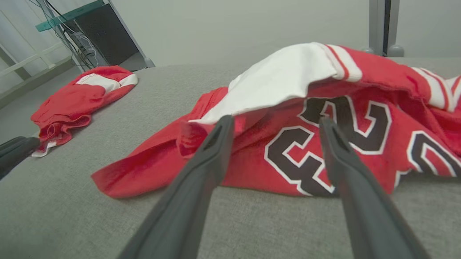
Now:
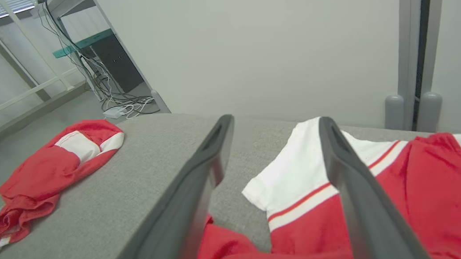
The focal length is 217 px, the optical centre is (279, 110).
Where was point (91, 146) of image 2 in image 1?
[112, 82]
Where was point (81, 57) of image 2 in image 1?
[64, 31]
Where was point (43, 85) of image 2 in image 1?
[23, 62]
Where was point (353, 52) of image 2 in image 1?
[333, 10]
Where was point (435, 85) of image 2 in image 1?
[399, 40]
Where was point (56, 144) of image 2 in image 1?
[78, 82]
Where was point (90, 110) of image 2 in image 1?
hidden
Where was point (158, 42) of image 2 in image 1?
[153, 7]
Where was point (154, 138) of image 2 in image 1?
[166, 76]
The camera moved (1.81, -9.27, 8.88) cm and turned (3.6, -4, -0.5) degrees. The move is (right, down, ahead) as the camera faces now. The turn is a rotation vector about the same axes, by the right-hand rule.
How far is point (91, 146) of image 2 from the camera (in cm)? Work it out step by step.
In image 1: (112, 82)
Lens distortion: too large to triangulate
Depth: about 35.6 cm
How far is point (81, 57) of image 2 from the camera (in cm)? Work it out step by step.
In image 1: (64, 31)
Lens distortion: too large to triangulate
Depth: about 145.8 cm
